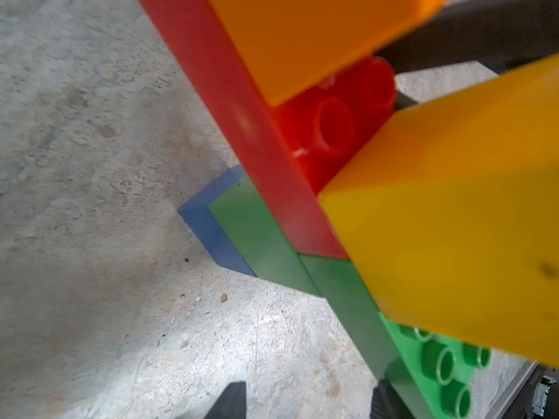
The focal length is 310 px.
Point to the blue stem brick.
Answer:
[209,232]

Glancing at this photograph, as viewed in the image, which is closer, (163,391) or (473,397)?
(163,391)

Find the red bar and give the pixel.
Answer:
(224, 93)

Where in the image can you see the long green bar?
(358,323)

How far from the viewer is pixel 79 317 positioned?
4.64 inches

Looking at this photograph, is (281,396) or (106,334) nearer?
(106,334)

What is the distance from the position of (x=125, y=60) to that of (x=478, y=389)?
36.6 cm

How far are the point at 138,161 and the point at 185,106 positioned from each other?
1.17 inches

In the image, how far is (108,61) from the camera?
12.4 cm

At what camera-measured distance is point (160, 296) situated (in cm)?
13.2

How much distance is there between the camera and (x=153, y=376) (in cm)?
12.9

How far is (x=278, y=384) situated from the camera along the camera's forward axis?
160mm

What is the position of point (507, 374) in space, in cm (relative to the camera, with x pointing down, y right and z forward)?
(17.1, 25.3, 31.5)

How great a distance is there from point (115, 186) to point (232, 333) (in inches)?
3.07

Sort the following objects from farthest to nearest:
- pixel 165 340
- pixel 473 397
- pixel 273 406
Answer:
pixel 473 397, pixel 273 406, pixel 165 340

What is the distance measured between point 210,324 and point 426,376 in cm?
9.7

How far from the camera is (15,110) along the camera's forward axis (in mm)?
111

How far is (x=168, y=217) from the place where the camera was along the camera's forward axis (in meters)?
0.134

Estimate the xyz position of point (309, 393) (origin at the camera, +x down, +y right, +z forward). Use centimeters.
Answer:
(9.7, 1.8, 17.0)

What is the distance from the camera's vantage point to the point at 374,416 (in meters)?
0.084
